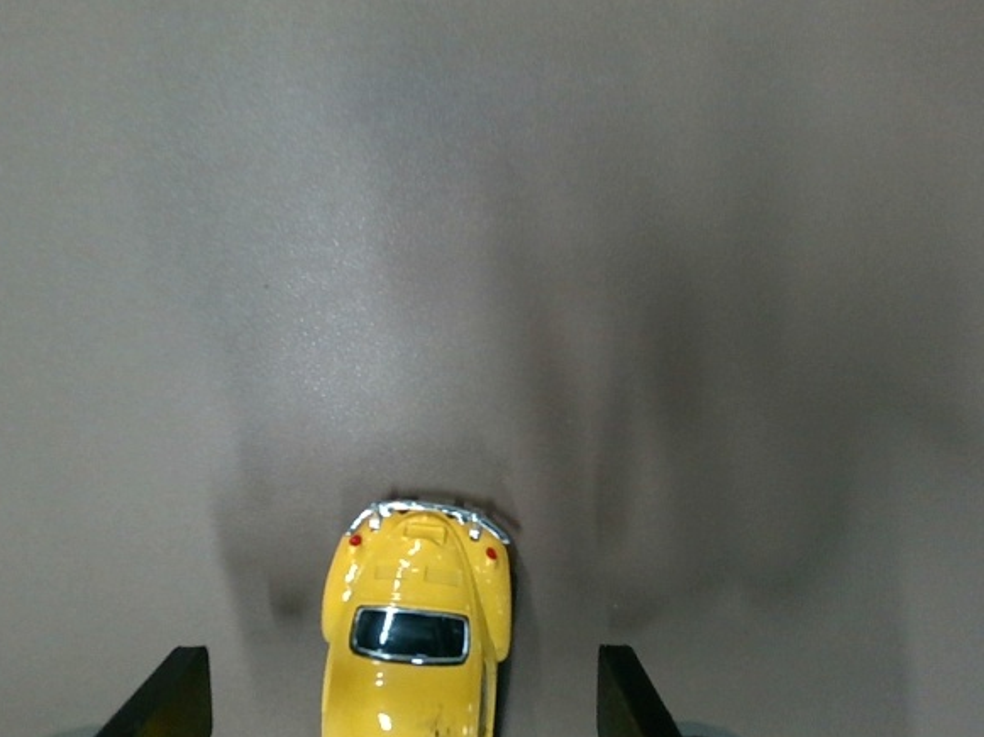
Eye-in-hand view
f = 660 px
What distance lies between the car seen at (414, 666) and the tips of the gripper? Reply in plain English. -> I'd put it at 0.025 meters.
